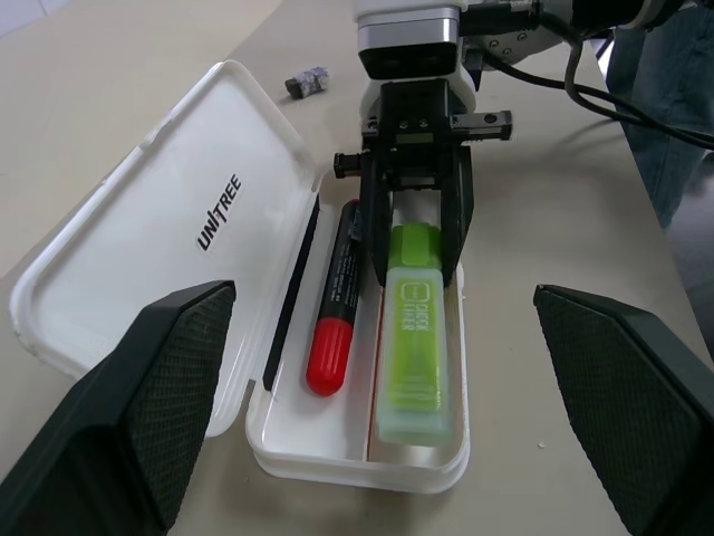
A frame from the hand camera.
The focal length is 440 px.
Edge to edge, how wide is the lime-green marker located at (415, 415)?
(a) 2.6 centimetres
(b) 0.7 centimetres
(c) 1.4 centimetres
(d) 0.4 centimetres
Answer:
a
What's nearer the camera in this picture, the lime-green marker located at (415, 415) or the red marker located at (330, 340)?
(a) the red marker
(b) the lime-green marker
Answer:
b
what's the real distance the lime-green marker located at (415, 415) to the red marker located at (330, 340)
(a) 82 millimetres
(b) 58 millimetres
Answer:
b
